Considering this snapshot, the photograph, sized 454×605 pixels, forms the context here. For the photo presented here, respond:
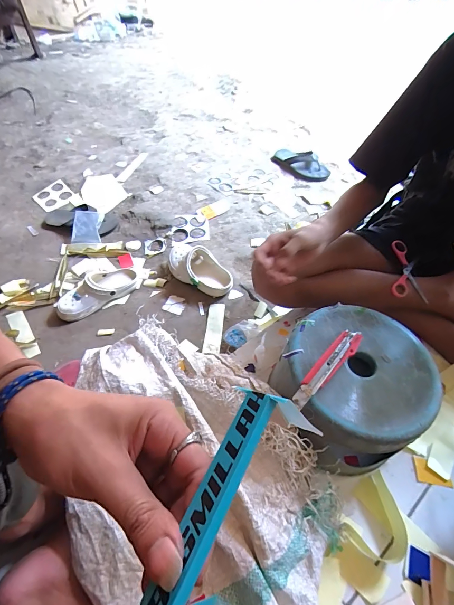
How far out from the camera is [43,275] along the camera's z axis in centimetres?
99.5

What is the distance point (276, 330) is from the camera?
698mm

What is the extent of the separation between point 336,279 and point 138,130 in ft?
4.278

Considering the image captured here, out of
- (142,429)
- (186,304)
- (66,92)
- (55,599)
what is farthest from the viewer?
(66,92)

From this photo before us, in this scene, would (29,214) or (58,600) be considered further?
(29,214)

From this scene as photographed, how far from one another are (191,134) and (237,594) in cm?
156.1

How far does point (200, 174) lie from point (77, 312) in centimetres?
75.3

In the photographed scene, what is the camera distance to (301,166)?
1243mm

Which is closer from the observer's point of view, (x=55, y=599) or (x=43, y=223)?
(x=55, y=599)

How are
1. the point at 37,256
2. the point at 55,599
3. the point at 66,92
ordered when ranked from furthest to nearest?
the point at 66,92, the point at 37,256, the point at 55,599

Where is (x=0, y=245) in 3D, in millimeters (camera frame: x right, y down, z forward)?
(-754, -191, 1026)

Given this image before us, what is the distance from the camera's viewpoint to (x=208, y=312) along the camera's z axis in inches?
33.78

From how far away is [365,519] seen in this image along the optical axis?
0.485 metres

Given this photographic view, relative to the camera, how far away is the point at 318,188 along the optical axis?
1.220 metres

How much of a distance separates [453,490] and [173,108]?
1848 mm

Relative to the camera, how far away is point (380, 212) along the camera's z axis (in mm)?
825

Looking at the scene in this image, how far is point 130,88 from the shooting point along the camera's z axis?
1.629 m

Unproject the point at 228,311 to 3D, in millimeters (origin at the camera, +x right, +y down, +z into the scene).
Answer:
(4, 26, 858)

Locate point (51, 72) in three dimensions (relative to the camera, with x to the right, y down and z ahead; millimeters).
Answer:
(-956, -1255, 1677)

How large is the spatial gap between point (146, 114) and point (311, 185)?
97.9 centimetres

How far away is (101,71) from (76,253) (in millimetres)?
1447

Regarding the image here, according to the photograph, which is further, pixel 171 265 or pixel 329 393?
pixel 171 265

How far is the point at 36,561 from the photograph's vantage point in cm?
38.5
